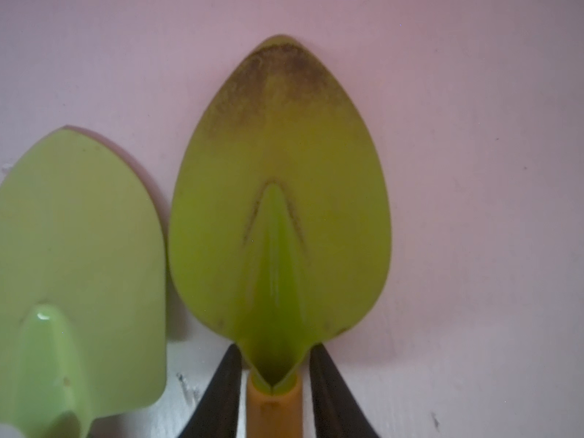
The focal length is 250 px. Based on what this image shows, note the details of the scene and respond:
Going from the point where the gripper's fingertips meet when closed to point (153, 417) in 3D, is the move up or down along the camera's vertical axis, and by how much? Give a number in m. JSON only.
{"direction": "down", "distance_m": 0.022}

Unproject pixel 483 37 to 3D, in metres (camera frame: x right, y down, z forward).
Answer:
(0.076, -0.068, 0.103)

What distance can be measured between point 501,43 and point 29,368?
0.683ft

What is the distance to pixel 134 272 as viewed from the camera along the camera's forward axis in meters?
0.083

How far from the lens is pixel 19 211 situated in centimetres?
8.1

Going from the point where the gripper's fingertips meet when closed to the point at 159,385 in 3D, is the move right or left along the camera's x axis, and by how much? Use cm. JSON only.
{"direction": "left", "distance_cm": 4.0}

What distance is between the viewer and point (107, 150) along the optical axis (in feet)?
0.277

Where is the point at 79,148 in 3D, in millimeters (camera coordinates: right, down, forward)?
(-77, -24, 83)

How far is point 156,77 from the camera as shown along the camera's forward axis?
0.297 feet

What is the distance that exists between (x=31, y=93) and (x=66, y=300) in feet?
0.242

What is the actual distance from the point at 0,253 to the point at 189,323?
70mm

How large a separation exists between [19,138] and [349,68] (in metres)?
0.129

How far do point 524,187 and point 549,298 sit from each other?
0.043 meters

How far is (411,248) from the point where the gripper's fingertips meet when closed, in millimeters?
66

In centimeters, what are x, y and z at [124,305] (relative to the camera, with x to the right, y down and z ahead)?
(-5.8, 2.8, 8.2)

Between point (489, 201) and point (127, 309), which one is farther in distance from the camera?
point (489, 201)

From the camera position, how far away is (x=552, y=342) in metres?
0.107

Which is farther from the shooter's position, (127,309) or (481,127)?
(481,127)

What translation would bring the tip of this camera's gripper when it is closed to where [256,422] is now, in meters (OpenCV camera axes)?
(-0.005, 0.004, -0.026)

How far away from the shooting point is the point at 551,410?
108 mm

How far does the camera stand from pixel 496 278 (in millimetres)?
105

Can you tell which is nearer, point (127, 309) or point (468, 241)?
point (127, 309)

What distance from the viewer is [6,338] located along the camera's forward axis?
0.254 ft

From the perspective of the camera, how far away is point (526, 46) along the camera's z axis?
0.105 meters

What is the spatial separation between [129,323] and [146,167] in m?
0.053
